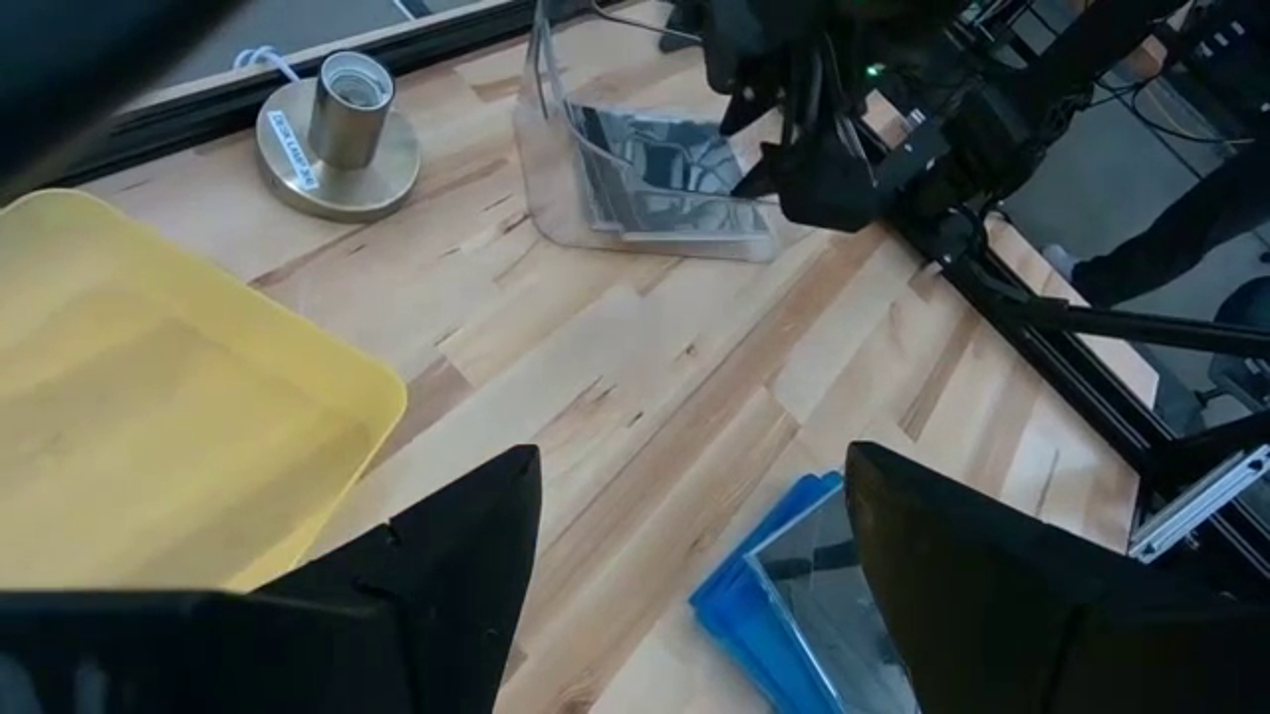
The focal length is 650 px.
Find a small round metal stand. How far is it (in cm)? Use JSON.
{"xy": [338, 145], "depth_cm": 37.9}
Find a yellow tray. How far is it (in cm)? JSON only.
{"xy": [201, 417], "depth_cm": 32.6}
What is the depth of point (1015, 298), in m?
0.654
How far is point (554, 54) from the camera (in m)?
0.569
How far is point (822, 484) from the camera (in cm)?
43.5
